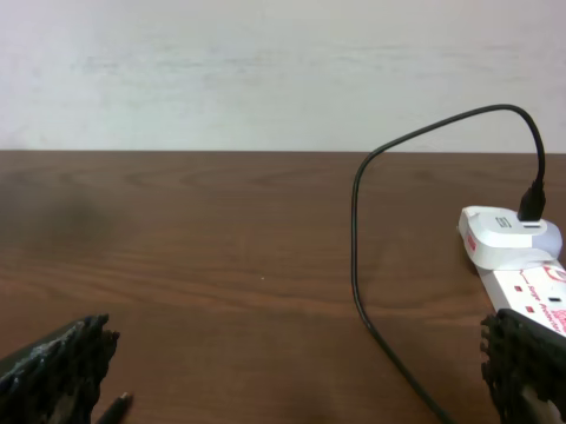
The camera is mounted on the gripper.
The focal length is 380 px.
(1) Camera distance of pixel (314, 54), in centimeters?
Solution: Around 54.8 cm.
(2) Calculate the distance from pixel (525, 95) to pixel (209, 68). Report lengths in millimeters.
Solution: Around 462 mm.
